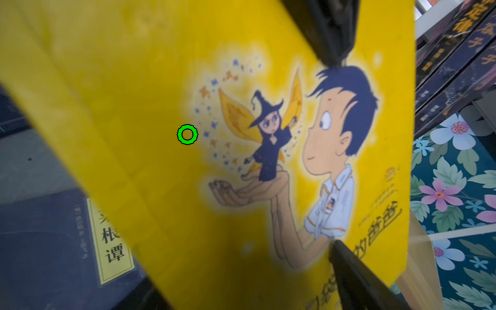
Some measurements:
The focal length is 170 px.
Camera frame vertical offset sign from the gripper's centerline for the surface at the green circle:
up
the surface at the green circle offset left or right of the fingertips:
left: 2.0 cm
